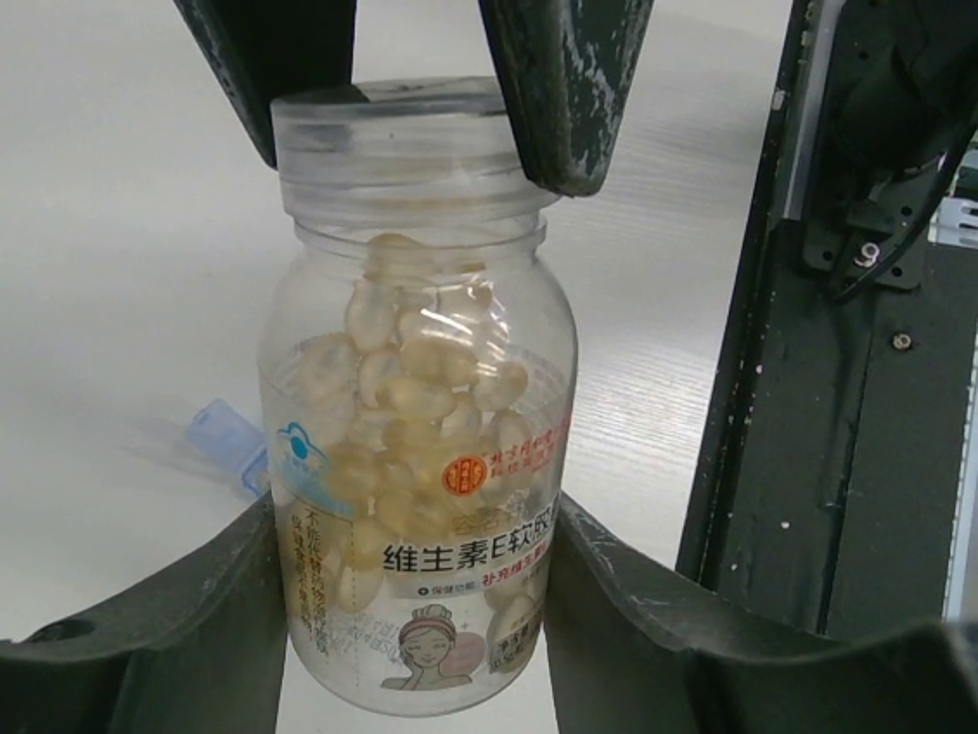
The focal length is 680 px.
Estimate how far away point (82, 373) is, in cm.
41.1
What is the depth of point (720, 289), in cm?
40.9
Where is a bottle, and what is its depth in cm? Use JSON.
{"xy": [418, 347], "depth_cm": 8.8}
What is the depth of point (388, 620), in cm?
10.6
